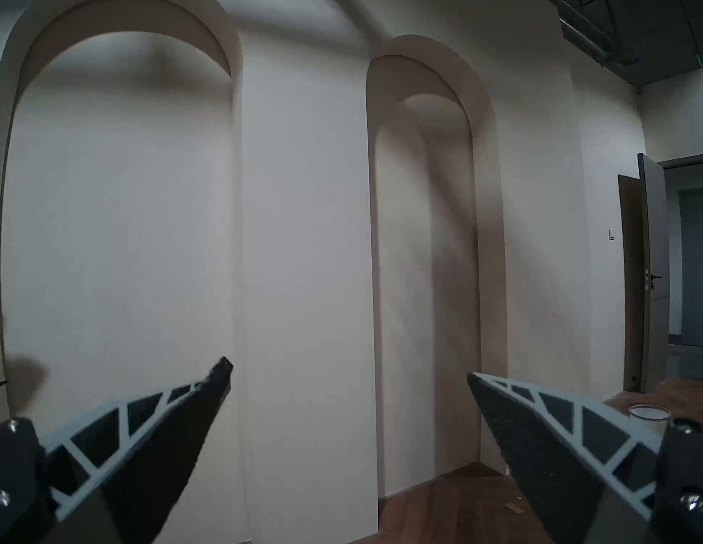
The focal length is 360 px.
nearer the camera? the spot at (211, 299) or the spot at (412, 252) spot at (211, 299)
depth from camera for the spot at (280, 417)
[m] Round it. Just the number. 1.2
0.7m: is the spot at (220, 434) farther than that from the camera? yes
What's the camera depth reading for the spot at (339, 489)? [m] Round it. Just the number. 1.3
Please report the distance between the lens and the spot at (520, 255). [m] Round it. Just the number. 1.8
